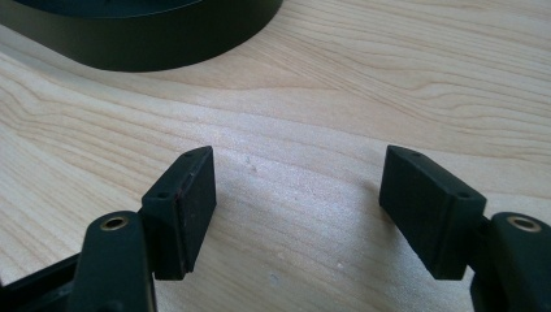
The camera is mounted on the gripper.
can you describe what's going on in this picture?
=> two black gripper fingers reach in from the bottom corners over a pale surface with a wood grain pattern. part of a dark container with a curved side shows at the top left. the space between the fingers is empty.
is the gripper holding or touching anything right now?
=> no, its jaws are open with nothing between them.
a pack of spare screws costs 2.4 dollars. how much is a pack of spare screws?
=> a pack of spare screws is 2.4 dollars.
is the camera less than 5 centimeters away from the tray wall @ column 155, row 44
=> no
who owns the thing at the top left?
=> i can't tell who owns it from a photo.
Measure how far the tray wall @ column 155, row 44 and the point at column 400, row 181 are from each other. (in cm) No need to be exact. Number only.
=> 11
